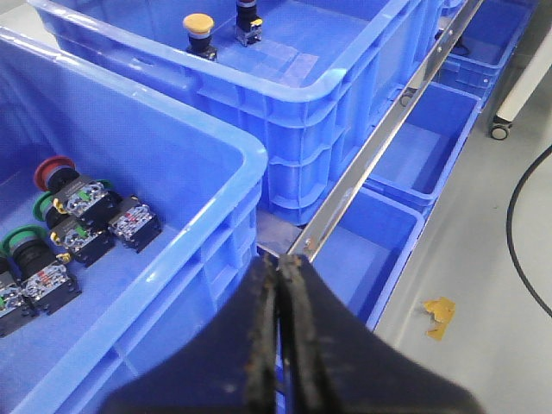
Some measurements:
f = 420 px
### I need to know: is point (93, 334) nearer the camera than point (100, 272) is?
Yes

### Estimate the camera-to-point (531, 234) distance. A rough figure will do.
50 inches

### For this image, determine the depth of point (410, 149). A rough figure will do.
47 inches

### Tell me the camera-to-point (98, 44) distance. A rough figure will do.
15 inches

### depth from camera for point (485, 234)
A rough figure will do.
51 inches

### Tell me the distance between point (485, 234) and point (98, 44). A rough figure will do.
49 inches

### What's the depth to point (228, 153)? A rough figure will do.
11 inches

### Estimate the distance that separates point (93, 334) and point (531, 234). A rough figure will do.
54 inches

